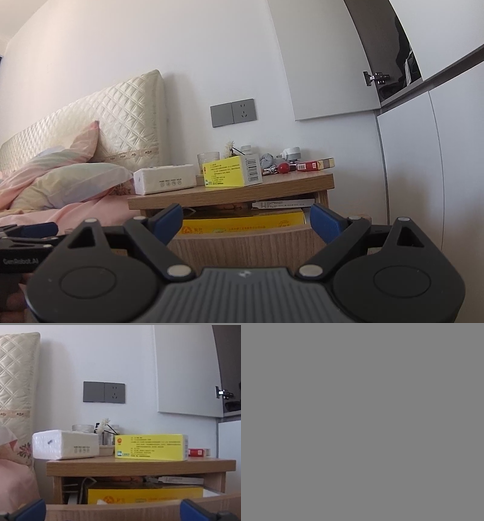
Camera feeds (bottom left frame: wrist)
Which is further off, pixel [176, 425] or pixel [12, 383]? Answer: Pixel [176, 425]
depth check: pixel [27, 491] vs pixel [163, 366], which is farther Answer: Pixel [163, 366]
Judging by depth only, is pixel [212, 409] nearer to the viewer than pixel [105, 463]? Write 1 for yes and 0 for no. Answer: 0
